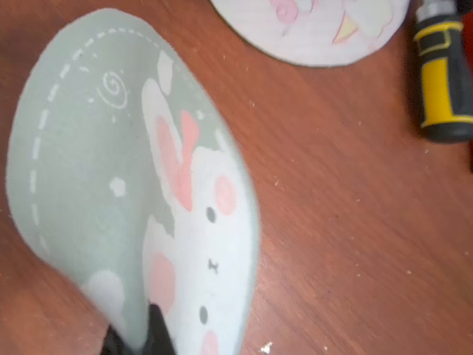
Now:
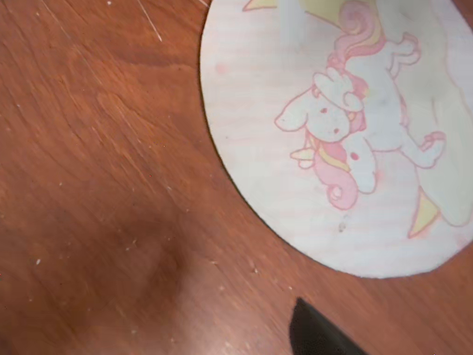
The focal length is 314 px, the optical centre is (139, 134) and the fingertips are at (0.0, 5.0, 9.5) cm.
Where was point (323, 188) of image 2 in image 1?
[273, 8]
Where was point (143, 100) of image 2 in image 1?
out of view
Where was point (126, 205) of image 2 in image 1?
[137, 11]
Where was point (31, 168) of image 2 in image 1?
out of view
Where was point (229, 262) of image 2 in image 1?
[205, 50]
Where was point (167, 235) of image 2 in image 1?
[165, 31]
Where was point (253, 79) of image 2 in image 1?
out of view
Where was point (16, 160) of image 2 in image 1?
out of view
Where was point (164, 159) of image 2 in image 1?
out of view
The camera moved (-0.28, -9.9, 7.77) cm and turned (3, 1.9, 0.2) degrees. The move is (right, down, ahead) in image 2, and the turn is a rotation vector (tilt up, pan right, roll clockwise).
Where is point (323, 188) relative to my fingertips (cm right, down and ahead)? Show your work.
Same point in image 1: (273, 8)
Lens distortion: small, but non-square pixels can throw off triangulation
Depth by eye ≈ 15.7 cm
Right of the camera ≈ 9.2 cm
Down from the camera ≈ 2.5 cm
From the fingertips = (right, down, depth) - fingertips = (9.2, 2.5, 15.7) - (0.0, 5.0, 9.5) = (9.2, -2.5, 6.2) cm
Between the fingers? no
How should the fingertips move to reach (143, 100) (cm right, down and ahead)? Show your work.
Same point in image 1: out of view, so can't triangulate
Depth by eye ≈ 15.5 cm
Right of the camera = (x - centre x) × depth / focal length = (143 - 139) × 15.5 / 314 = 0.2 cm
Down from the camera = (y - centre y) × depth / focal length = (100 - 134) × 15.5 / 314 = -1.7 cm
From the fingertips = (right, down, depth) - fingertips = (0.2, -1.7, 15.5) - (0.0, 5.0, 9.5) = (0.2, -6.7, 6.0) cm
Between the fingers? no
